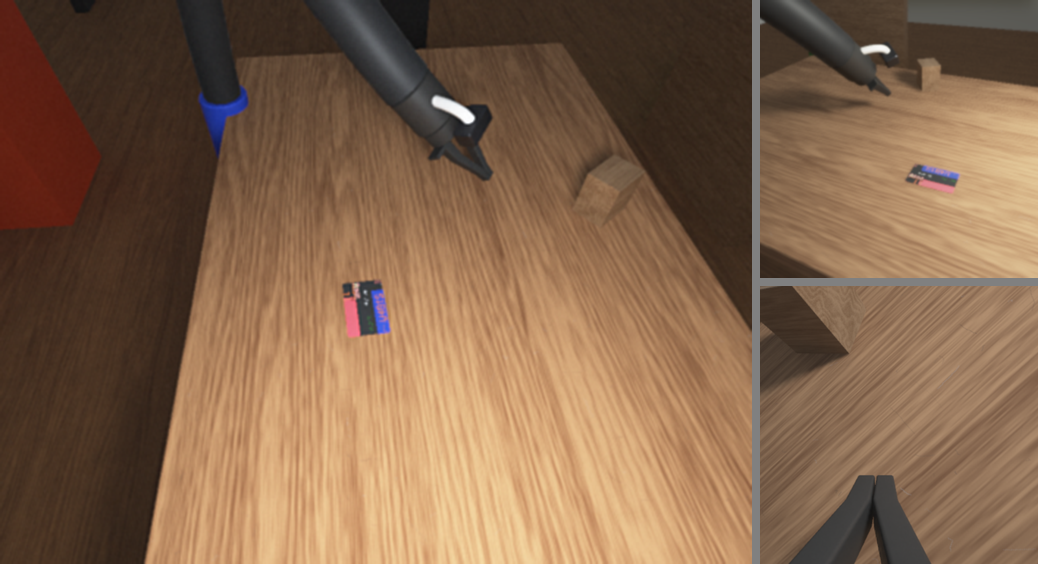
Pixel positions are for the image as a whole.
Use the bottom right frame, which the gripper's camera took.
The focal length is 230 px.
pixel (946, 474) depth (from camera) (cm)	14.3
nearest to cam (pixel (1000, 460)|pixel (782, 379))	pixel (1000, 460)
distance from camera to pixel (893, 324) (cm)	20.6
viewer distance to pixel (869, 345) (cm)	20.6
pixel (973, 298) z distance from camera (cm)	18.5
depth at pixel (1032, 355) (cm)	15.2
